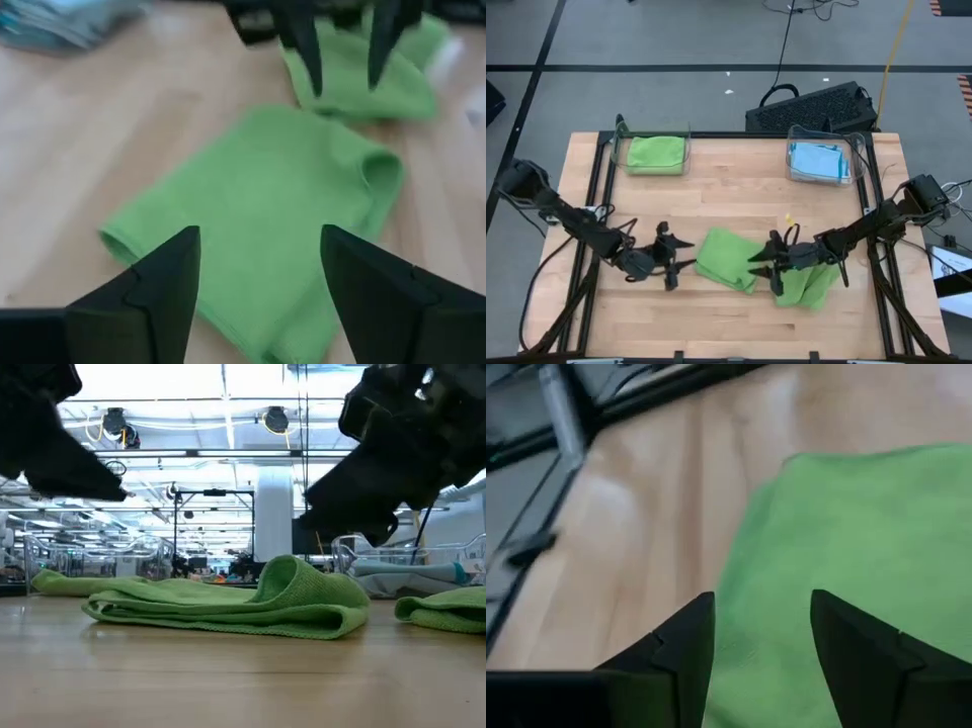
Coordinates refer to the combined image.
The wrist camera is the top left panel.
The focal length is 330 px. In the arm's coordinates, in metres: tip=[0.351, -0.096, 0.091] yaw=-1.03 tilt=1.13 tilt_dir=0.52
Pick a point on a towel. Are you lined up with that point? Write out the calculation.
Towel: pixel (260, 207)
Spot straight below the gripper: (242, 343)
Offset right in the image ≈ 0.015 m
Offset up in the image ≈ 0.101 m
Image right, in the arm's axes = (cos(yaw), sin(yaw)) = (cos(-1.03), sin(-1.03)) = (0.515, -0.857)
Image up, in the arm's axes = (-sin(yaw), cos(yaw)) = (0.857, 0.515)
Move = offset right × image right + offset up × image up = 0.015 × (0.515, -0.857) + 0.101 × (0.857, 0.515) = (0.094, 0.039) m
New position = tip + move = (0.351, -0.096) + (0.094, 0.039) = (0.445, -0.057) m
Length of the move = √(0.094² + 0.039²) = 0.102 m
Lined up (within 0.02 m)? 0.102 ≥ 0.02, so no
